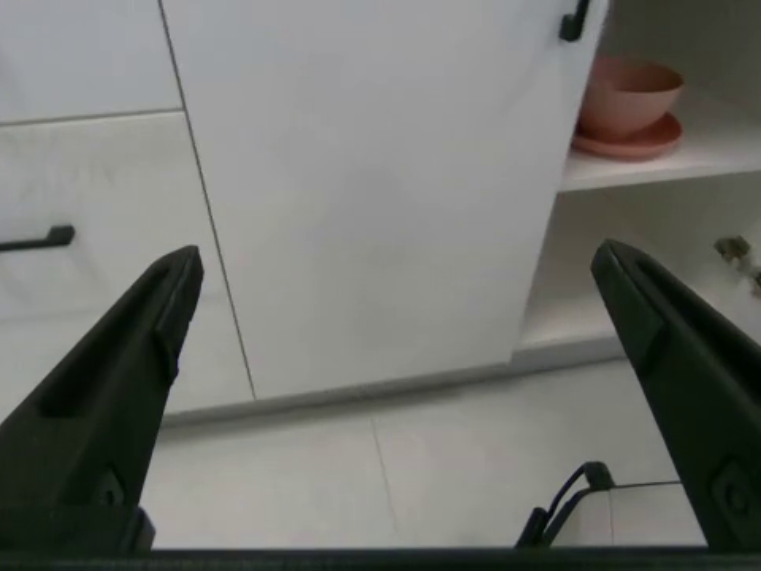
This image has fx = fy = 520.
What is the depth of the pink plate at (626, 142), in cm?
69.2
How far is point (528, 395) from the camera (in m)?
0.870
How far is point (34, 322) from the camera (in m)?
0.586
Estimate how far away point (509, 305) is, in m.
0.709
